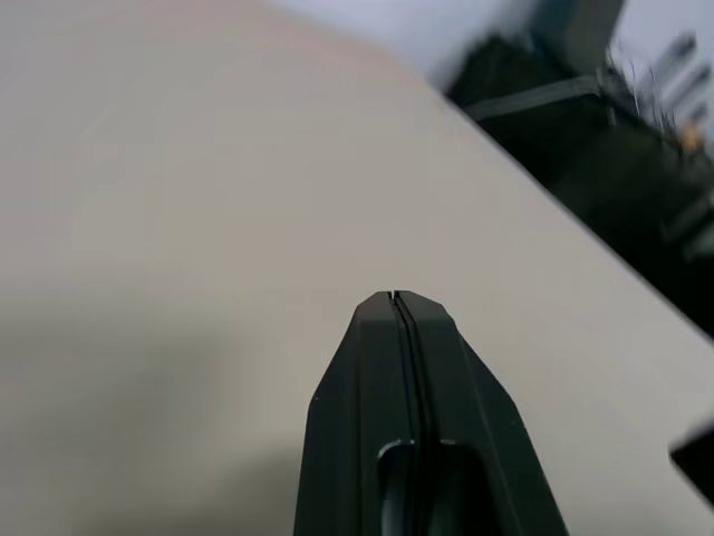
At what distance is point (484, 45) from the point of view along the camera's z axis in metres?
1.007

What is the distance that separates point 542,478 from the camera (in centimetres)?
5.8

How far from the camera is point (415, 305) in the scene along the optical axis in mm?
84

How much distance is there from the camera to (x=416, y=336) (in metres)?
0.072

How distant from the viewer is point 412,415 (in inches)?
2.38

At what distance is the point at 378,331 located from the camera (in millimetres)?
72

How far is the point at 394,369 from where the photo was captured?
0.214 ft

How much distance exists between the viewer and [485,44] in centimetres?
100.5

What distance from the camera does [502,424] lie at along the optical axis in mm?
62
